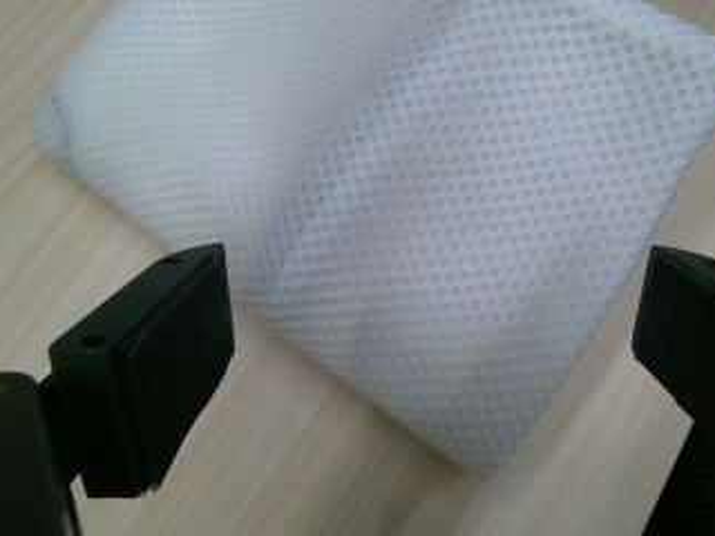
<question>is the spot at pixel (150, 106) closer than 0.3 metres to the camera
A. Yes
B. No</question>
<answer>A. Yes</answer>
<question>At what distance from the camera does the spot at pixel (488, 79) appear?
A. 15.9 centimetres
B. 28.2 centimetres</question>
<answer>A. 15.9 centimetres</answer>
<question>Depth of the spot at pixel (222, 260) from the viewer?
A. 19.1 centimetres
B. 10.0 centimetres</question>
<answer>B. 10.0 centimetres</answer>
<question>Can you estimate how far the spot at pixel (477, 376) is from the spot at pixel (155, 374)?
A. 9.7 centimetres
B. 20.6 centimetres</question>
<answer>A. 9.7 centimetres</answer>
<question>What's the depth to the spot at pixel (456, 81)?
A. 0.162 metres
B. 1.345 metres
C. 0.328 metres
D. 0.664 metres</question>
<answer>A. 0.162 metres</answer>
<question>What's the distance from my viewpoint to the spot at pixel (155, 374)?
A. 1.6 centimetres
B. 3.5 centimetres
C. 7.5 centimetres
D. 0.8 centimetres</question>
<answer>C. 7.5 centimetres</answer>
